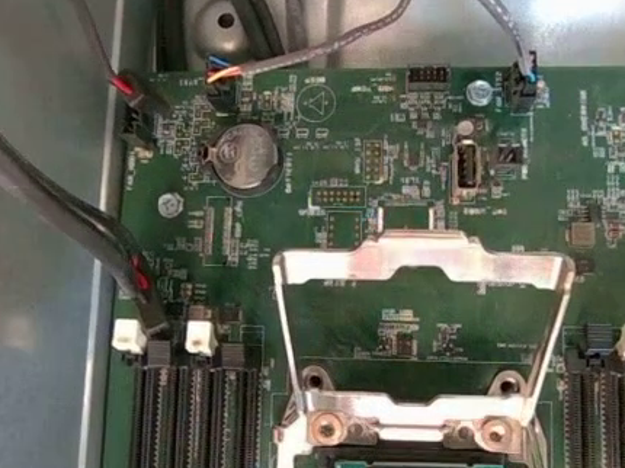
Tell me which of the cpu cover seen at (420, 255) and the spot at (378, 381) sits nearer to the lens.
Answer:
The cpu cover seen at (420, 255).
Let me check the distance from the spot at (143, 34) to the cpu cover seen at (420, 255).
Answer:
13.7 cm.
i need the depth for the spot at (143, 34)
Answer:
20.1 cm.
Find which of the spot at (83, 372) and the spot at (122, 234) lies farther from the camera.
Answer:
The spot at (83, 372).
Find the real distance, not the image one, between the green motherboard seen at (577, 154) and the spot at (525, 79).
Answer:
3.0 cm.
depth of the green motherboard seen at (577, 154)
Answer:
16.8 cm.
does the spot at (535, 164) exceed 40 cm in distance from the camera
(Y/N)
Answer:
N.
